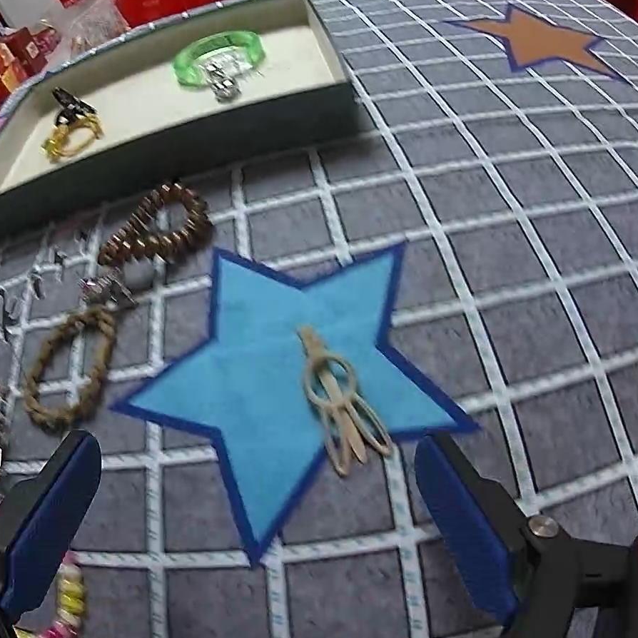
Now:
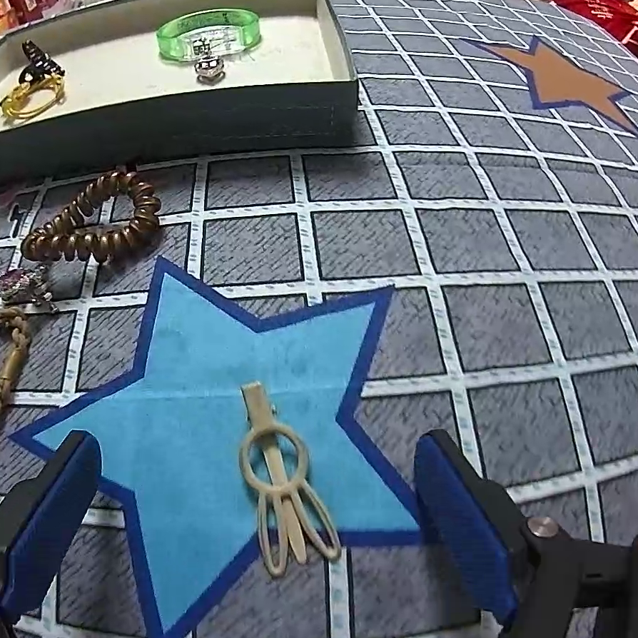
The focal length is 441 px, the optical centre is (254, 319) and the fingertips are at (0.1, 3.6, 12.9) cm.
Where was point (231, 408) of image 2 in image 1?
[290, 351]
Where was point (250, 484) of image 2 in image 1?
[313, 402]
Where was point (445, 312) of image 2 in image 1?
[451, 252]
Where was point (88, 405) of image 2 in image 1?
[175, 370]
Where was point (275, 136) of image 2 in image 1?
[291, 137]
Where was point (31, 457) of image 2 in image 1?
[131, 420]
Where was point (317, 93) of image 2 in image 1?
[321, 96]
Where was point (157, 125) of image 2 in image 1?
[190, 143]
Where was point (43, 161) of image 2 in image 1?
[97, 188]
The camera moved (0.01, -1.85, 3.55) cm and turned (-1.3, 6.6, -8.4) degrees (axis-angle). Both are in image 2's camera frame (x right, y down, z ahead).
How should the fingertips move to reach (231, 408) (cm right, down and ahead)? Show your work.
Same point in image 1: (290, 351)
Lens distortion: small
With the camera's turn undone = (290, 351) rotated by (1.3, -6.6, 8.4) degrees = (235, 342)
Disparity in y = 342 - 408 = -66 px
Pixels from centre = 342 - 319 = 23 px
Depth = (focal length × move down - pixels from centre × move ahead) / disparity = (441 × (-1.85) - 23 × 3.55) / (-66) = (-815.85 - 81.65) / (-66) = -897.5 / (-66) = 13.6 cm
Right of the camera = (x - centre x) × depth / focal length = (231 - 254) × 13.6 / 441 = -0.7 cm
Down from the camera = (y - centre y) × depth / focal length = (408 - 319) × 13.6 / 441 = 2.7 cm
From the fingertips = (right, down, depth) - fingertips = (-0.7, 2.7, 13.6) - (0.1, 3.6, 12.9) = (-0.8, -0.9, 0.7) cm
Between the fingers? maybe
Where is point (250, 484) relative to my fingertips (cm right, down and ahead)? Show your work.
Same point in image 1: (313, 402)
Lens distortion: small
With the camera's turn undone = (313, 402) rotated by (1.3, -6.6, 8.4) degrees = (250, 395)
Disparity in y = 395 - 484 = -89 px
Pixels from centre = 395 - 319 = 76 px
Depth = (focal length × move down - pixels from centre × move ahead) / disparity = (441 × (-1.85) - 76 × 3.55) / (-89) = (-815.85 - 269.8) / (-89) = -1085.65 / (-89) = 12.2 cm
Right of the camera ≈ -0.1 cm
Down from the camera ≈ 4.8 cm
From the fingertips = (right, down, depth) - fingertips = (-0.1, 4.8, 12.2) - (0.1, 3.6, 12.9) = (-0.2, 1.2, -0.7) cm
Between the fingers? yes
